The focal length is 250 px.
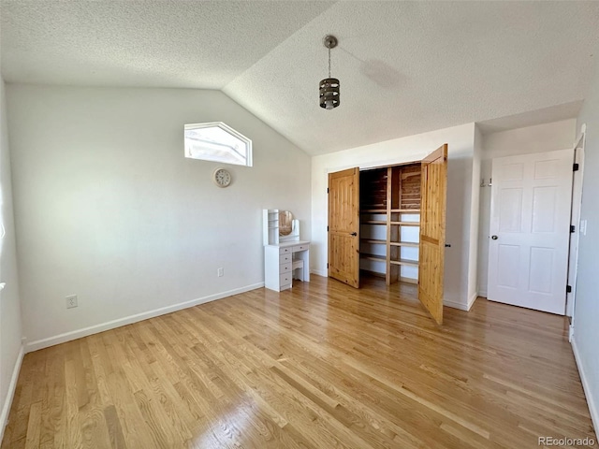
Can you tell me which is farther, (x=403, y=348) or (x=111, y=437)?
(x=403, y=348)

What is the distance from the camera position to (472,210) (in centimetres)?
321

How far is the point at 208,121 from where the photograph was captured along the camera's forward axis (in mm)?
3549

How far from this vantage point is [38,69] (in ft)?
6.98

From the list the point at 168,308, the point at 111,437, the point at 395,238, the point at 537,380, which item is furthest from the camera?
the point at 395,238

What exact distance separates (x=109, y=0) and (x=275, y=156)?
2928 millimetres

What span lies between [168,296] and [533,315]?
460 centimetres

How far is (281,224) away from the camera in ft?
14.7

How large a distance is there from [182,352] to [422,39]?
359cm

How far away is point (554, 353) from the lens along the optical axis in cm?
228

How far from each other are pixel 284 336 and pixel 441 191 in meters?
2.39

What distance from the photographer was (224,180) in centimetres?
369

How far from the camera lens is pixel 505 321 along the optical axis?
9.58ft

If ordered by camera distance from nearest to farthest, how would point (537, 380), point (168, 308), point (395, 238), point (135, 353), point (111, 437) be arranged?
point (111, 437) → point (537, 380) → point (135, 353) → point (168, 308) → point (395, 238)

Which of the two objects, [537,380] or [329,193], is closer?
[537,380]

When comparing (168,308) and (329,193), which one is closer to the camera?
(168,308)

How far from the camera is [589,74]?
7.13 feet

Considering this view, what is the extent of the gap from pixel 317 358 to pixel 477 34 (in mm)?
3057

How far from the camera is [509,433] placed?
147 centimetres

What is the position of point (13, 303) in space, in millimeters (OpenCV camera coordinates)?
(-2399, 664, 2090)

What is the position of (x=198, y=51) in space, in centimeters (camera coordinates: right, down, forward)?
(-98, -169, 244)

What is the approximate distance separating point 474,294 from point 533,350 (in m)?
1.30

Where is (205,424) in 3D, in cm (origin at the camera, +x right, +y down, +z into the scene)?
(-59, 125, 156)
